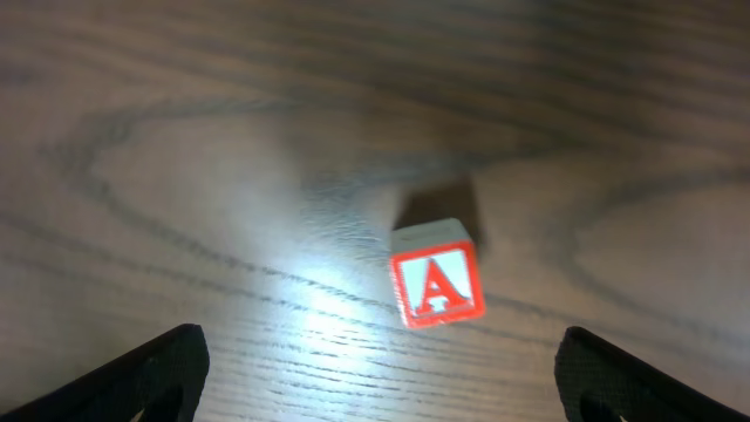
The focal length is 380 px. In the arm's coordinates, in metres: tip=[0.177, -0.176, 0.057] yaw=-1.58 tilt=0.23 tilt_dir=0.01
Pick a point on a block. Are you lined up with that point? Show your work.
Block: at (434, 253)
Going straight down, the gripper lands at: (376, 253)
Error right in the image ≈ 0.020 m
Error up in the image ≈ 0.011 m
Image right, in the arm's axes = (cos(yaw), sin(yaw)) = (cos(-1.58), sin(-1.58)) = (-0.009, -1.000)
Image up, in the arm's axes = (-sin(yaw), cos(yaw)) = (1.000, -0.009)
Move = error right × image right + error up × image up = 0.020 × (-0.009, -1.000) + 0.011 × (1.000, -0.009) = (0.011, -0.020) m
New position = tip + move = (0.177, -0.176) + (0.011, -0.020) = (0.188, -0.196) m
Length of the move = √(0.011² + (-0.020)²) = 0.023 m
Lined up (within 0.02 m)? 0.023 ≥ 0.02, so no
